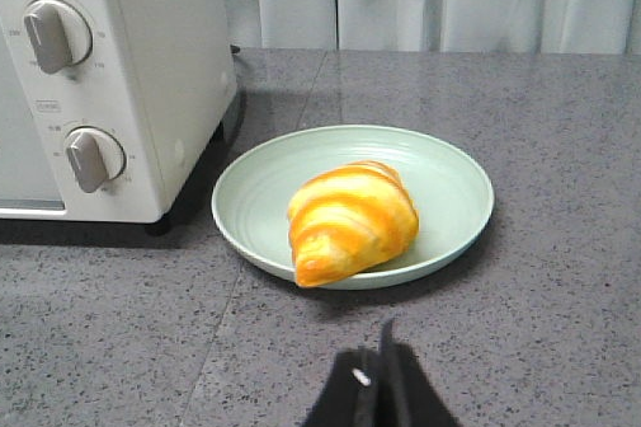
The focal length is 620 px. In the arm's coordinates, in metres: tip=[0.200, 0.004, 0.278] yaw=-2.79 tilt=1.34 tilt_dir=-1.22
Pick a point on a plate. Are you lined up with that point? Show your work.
Plate: pixel (451, 177)
Going straight down, the gripper lands: below the picture
Error right in the picture ≈ 0.058 m
Error up in the picture ≈ 0.339 m
Picture right, in the arm's axes = (cos(yaw), sin(yaw)) = (cos(-2.79), sin(-2.79)) = (-0.939, -0.344)
Picture up, in the arm's axes = (-sin(yaw), cos(yaw)) = (0.344, -0.939)
Move = error right × picture right + error up × picture up = 0.058 × (-0.939, -0.344) + 0.339 × (0.344, -0.939) = (0.062, -0.338) m
New position = tip + move = (0.200, 0.004) + (0.062, -0.338) = (0.262, -0.334) m
Distance to move = √(0.062² + (-0.338)²) = 0.344 m
Lined up (within 0.02 m)? 0.344 ≥ 0.02, so no
